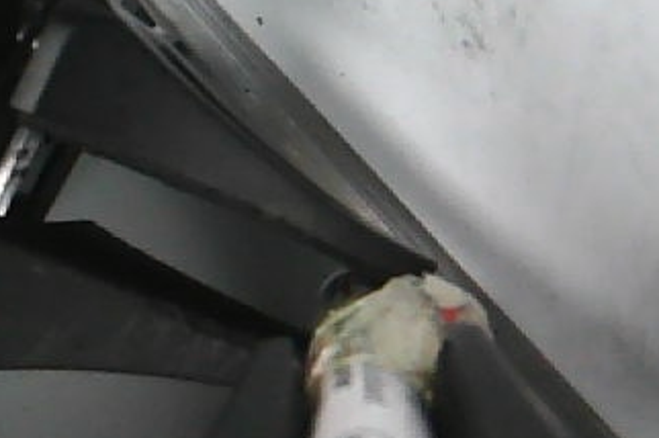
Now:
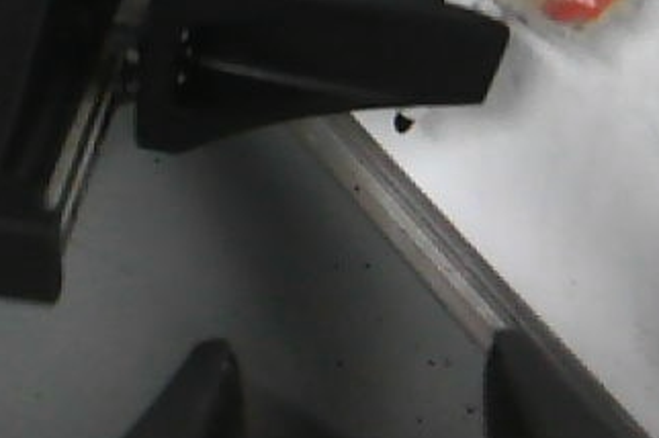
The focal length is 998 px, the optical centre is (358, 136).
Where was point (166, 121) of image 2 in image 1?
moved
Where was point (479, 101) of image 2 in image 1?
moved
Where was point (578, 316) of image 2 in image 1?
[557, 330]
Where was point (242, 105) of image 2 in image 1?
moved
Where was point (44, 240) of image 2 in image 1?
moved
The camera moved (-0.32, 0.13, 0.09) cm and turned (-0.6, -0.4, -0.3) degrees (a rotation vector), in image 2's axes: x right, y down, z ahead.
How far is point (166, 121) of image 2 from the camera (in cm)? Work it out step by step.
Match in image 1: it moved, so can't triangulate
Estimated depth: about 20.6 cm
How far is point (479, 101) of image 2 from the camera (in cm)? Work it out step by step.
Match in image 1: it moved, so can't triangulate
Estimated depth: about 21.7 cm
